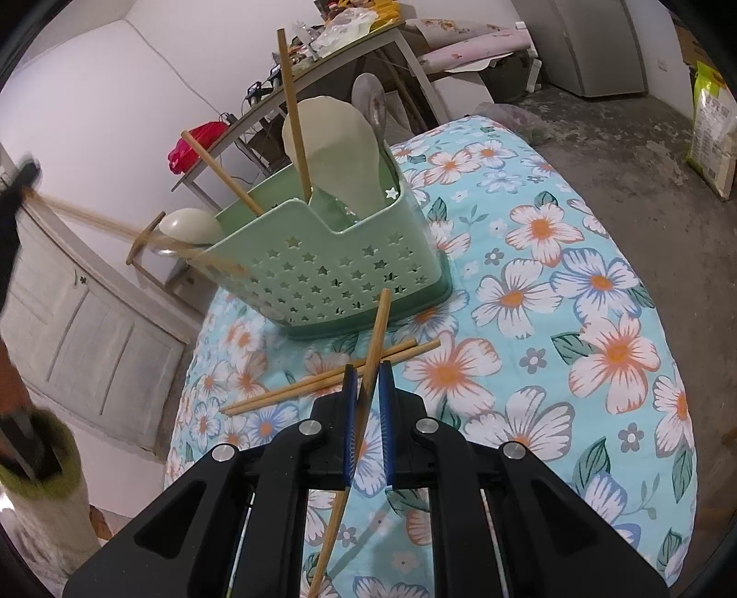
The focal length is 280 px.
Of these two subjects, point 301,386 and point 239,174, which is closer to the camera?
point 301,386

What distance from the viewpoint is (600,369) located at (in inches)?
4.95

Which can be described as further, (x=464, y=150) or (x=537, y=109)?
(x=537, y=109)

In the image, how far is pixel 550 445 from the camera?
0.122 meters

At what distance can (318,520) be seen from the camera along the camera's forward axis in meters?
0.164

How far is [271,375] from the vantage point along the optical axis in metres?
0.271

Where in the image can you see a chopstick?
[369,368]

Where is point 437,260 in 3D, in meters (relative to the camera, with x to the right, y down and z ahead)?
(0.057, -0.034, 0.216)

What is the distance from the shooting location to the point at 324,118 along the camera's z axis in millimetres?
151

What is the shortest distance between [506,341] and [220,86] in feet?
8.772

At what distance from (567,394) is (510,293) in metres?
0.087

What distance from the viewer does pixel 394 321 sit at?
24.0 centimetres

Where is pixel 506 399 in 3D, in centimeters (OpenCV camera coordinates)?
(8.8, 5.9, 15.4)

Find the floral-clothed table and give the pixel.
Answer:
[576,322]

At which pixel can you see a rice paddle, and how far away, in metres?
(336,147), 0.169 metres

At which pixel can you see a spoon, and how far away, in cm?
(369,99), 13.9 cm

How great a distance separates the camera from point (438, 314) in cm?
21.8

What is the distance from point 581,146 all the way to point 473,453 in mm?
1424

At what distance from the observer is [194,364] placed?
40.0cm

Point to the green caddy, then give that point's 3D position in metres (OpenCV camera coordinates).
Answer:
(332, 267), at (-0.023, -0.026, 0.196)

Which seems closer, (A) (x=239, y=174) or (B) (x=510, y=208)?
(B) (x=510, y=208)

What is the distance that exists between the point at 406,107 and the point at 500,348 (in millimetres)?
1540
